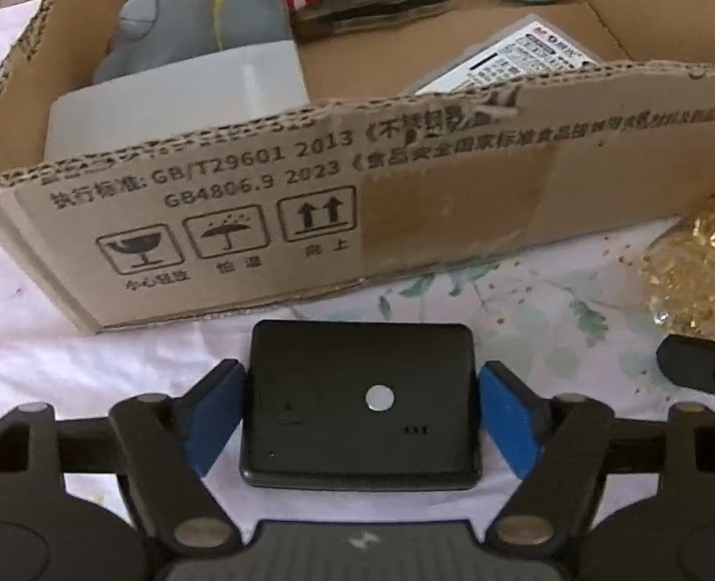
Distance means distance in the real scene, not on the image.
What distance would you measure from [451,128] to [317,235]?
0.154 ft

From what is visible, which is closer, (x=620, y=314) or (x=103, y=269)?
(x=103, y=269)

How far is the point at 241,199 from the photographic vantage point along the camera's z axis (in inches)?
5.03

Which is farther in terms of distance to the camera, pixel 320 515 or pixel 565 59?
pixel 565 59

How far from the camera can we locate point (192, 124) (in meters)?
0.14

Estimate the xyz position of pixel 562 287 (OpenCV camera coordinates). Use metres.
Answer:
(0.070, 0.000, 0.180)

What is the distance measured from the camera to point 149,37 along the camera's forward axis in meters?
0.16

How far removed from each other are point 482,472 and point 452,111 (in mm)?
95

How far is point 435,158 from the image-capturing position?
131 mm

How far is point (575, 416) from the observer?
9.2 centimetres

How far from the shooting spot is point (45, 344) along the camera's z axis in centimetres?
16.7

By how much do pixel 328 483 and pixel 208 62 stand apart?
0.422ft

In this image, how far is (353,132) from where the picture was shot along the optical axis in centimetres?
11.8

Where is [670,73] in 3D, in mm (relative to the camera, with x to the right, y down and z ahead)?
(83, -56, 119)

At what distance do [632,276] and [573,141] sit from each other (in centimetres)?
7.2

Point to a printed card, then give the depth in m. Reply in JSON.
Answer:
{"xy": [524, 54], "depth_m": 0.200}

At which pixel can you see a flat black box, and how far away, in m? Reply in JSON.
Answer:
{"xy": [361, 403], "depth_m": 0.148}

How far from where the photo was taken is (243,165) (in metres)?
0.12
